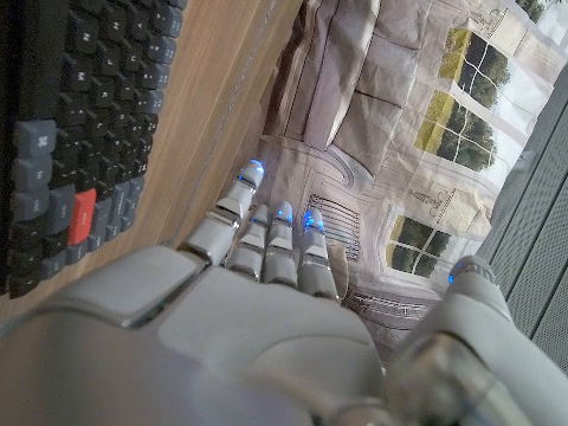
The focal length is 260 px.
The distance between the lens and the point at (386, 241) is 80.8 centimetres.
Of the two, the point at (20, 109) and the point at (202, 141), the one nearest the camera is the point at (20, 109).
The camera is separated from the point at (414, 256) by 82.5 centimetres.
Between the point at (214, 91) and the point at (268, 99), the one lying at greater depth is the point at (268, 99).
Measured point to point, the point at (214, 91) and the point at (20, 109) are 29.1 centimetres apart.
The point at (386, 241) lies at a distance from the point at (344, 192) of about 20.7 centimetres.
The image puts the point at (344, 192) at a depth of 76.4 centimetres.
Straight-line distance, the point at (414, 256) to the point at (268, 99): 63.5 centimetres.
